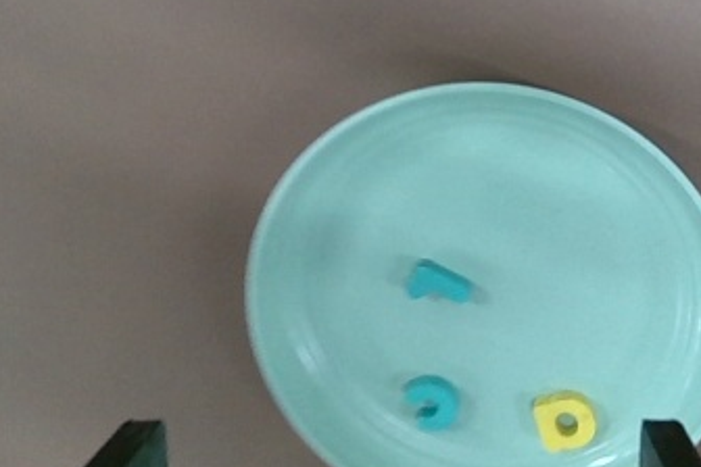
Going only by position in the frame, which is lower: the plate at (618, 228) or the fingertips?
the fingertips
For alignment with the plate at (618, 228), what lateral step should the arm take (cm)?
right 7.6 cm
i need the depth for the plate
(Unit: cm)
around 32.9 cm
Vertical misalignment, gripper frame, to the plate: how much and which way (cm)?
up 0.9 cm
